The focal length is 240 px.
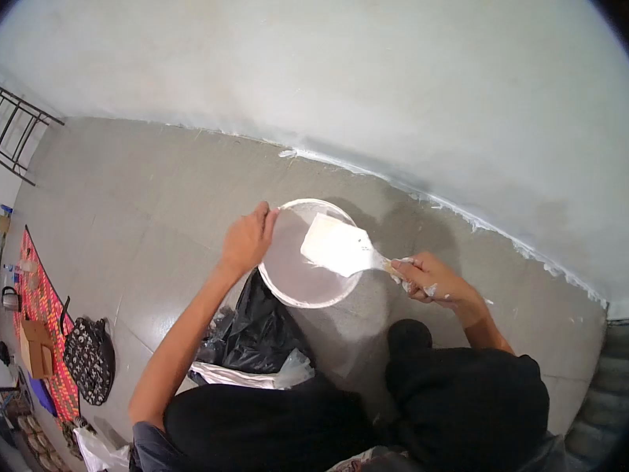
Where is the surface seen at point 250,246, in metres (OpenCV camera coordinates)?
(-0.092, 0.015, 0.340)

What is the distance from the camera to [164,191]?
720 millimetres

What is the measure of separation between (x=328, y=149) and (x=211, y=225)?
39.6 centimetres

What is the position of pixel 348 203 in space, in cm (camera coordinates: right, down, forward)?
(9.1, -8.6, 63.3)

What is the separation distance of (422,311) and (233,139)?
76.3 cm

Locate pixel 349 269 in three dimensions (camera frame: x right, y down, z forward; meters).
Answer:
(0.053, 0.050, 0.363)

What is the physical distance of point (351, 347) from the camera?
0.545m

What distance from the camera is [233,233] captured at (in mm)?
349

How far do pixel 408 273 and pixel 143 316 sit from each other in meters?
0.773

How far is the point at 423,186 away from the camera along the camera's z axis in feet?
1.954

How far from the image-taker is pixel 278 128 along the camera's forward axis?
62.9 centimetres

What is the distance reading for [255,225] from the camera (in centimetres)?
35.6

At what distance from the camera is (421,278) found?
31.0cm

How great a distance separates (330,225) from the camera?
1.235 feet

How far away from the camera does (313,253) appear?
1.246 feet

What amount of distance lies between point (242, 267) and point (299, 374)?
0.988 feet

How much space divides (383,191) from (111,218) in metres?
1.019
